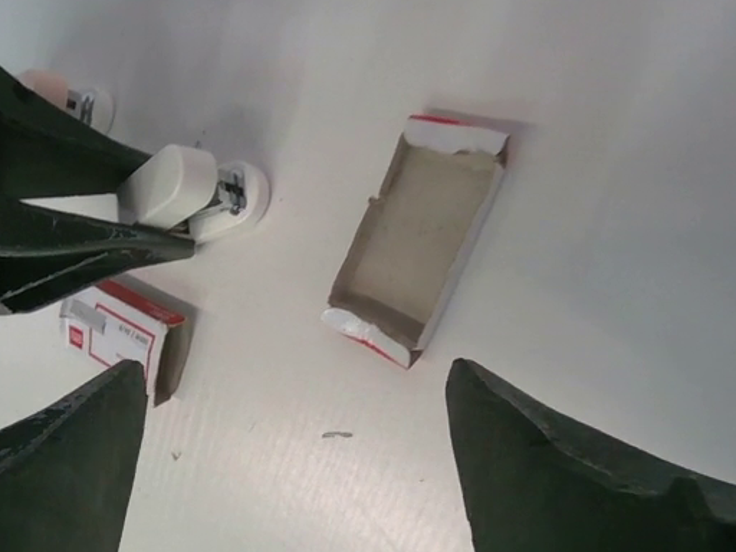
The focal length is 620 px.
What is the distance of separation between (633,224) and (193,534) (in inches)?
8.18

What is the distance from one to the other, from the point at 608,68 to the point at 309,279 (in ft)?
0.397

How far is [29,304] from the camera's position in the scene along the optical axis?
0.230 metres

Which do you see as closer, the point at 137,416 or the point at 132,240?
the point at 137,416

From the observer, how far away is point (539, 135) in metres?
0.202

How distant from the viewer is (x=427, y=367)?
0.698 ft

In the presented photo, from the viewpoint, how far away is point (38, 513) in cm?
8.1

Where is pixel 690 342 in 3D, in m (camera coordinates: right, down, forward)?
(0.088, 0.019, 0.179)

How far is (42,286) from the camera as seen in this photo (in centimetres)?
23.0

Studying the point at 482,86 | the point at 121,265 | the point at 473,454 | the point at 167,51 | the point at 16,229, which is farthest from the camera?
the point at 167,51

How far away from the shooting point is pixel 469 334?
20.7cm

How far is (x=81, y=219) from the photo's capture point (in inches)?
8.27

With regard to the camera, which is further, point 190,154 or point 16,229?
point 190,154

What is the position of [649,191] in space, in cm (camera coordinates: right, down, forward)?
(8.0, -2.4, 18.7)

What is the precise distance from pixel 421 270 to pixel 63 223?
0.124m

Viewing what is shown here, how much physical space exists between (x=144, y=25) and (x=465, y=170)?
0.184 meters

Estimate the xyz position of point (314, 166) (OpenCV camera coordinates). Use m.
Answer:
(-0.022, -0.042, 0.241)

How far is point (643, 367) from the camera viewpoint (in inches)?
7.22

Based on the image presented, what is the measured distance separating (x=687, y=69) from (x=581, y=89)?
1.10 inches

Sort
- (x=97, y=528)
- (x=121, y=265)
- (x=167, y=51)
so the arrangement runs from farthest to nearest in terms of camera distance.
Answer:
(x=167, y=51), (x=121, y=265), (x=97, y=528)

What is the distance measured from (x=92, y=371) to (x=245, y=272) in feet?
0.347

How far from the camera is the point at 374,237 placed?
224 millimetres

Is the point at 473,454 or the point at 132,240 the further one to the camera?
the point at 132,240
